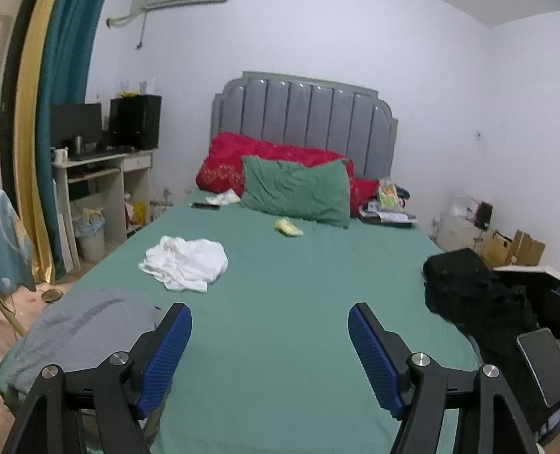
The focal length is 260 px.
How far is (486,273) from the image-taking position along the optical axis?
2.344 ft

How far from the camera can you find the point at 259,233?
1.12 meters

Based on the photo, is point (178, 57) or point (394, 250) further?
point (178, 57)

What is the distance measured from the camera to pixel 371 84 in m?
1.74

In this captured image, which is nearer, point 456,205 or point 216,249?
point 216,249

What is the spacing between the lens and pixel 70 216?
1.20 meters

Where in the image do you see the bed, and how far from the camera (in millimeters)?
(295, 298), 710 millimeters

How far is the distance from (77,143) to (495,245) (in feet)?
10.10

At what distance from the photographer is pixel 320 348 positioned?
1.735 ft

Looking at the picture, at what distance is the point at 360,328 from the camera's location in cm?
10.1

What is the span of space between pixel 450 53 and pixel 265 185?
208.7 centimetres

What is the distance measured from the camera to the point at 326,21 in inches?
61.46

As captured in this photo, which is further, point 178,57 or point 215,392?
point 178,57

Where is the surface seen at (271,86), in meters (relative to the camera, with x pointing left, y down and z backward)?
(0.056, -1.029, -1.742)

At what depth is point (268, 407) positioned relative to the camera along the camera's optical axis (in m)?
0.37

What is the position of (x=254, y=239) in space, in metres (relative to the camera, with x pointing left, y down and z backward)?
(0.103, 0.050, -1.049)

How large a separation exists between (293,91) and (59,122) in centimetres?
163.8

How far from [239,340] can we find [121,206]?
156.0cm
